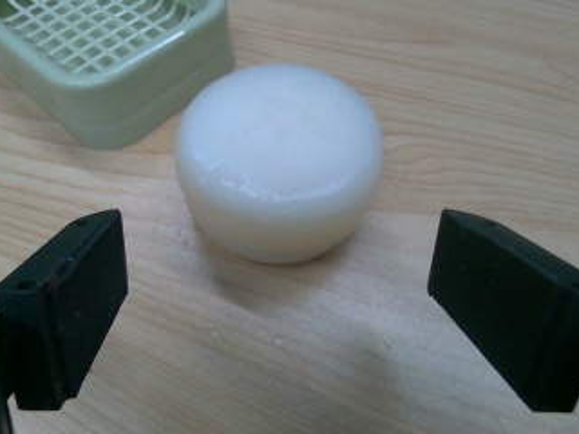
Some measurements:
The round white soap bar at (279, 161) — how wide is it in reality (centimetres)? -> 6 centimetres
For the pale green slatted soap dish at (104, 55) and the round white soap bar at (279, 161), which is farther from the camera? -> The pale green slatted soap dish
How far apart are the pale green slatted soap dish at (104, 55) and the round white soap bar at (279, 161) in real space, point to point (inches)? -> 4 inches
